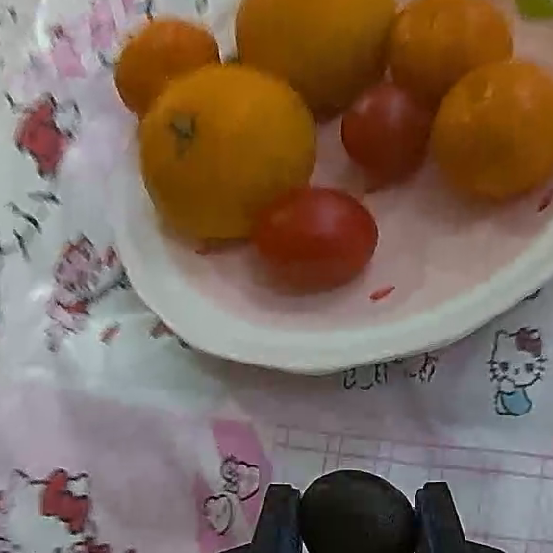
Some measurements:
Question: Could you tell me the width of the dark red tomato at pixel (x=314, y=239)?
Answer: 4 centimeters

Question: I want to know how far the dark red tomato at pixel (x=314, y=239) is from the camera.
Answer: 18 centimeters

